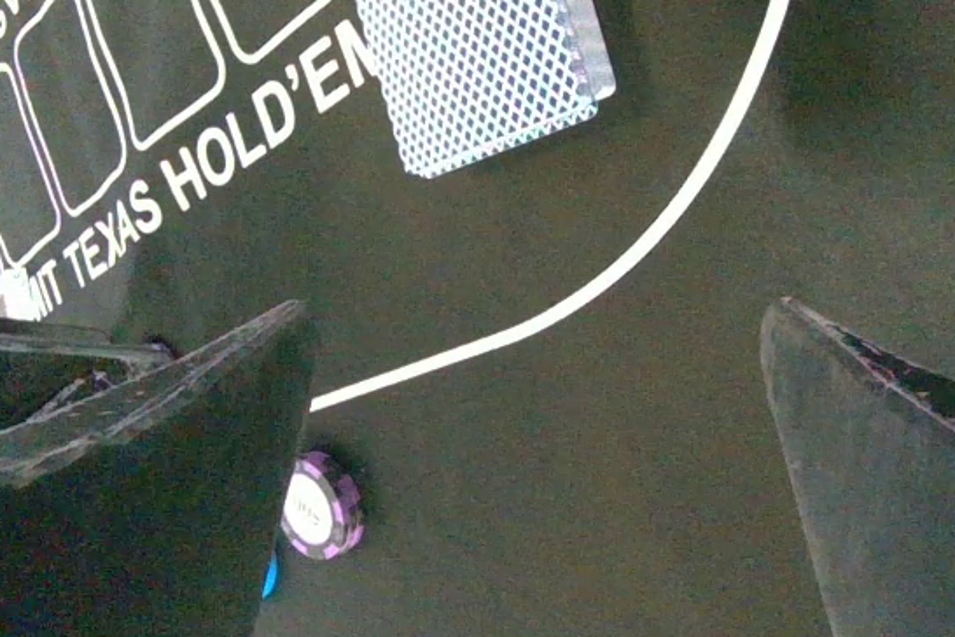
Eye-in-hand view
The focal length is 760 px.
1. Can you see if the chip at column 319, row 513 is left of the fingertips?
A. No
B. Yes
B. Yes
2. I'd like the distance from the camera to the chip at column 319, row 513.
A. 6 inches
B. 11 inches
B. 11 inches
